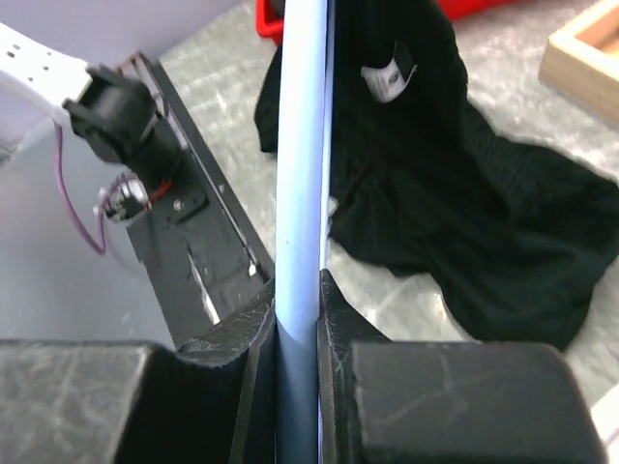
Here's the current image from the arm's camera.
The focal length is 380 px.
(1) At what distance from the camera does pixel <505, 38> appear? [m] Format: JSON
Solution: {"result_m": 0.466}
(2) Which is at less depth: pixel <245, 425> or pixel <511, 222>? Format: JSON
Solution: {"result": "pixel <245, 425>"}
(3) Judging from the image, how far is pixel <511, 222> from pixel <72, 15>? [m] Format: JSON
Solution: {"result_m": 0.704}
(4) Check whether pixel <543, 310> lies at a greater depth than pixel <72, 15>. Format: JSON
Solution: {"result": false}
